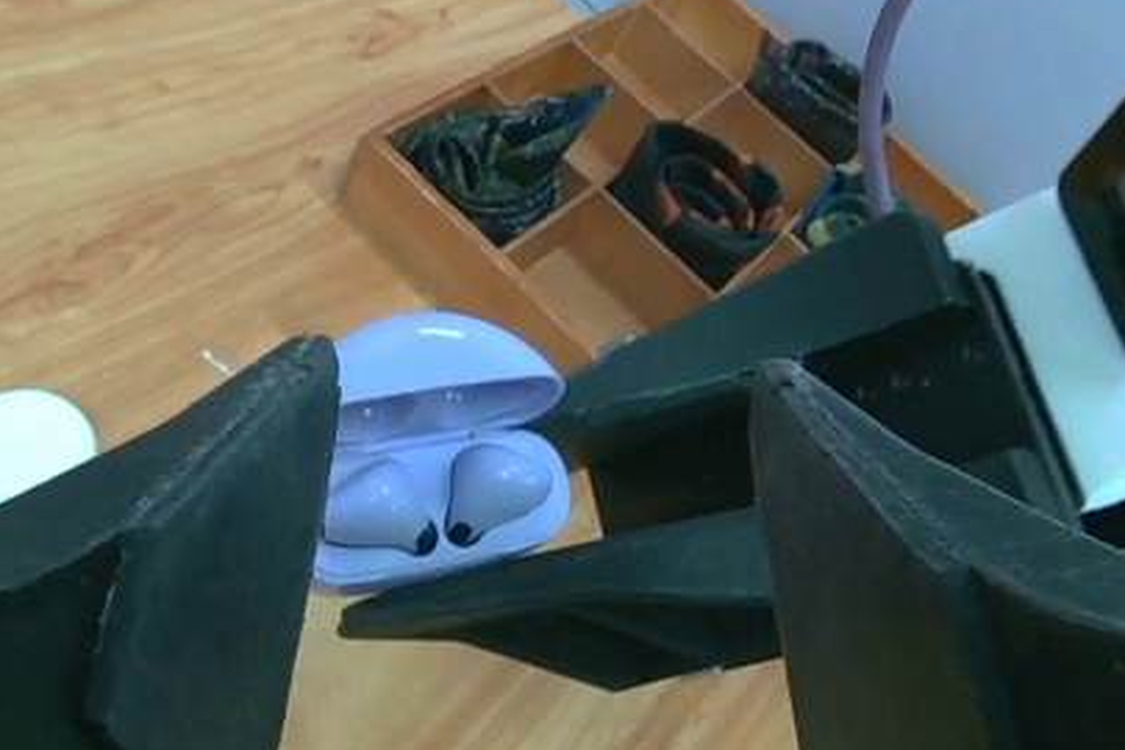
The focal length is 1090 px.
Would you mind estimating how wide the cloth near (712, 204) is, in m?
0.084 meters
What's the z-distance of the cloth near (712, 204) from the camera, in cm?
58.7 centimeters
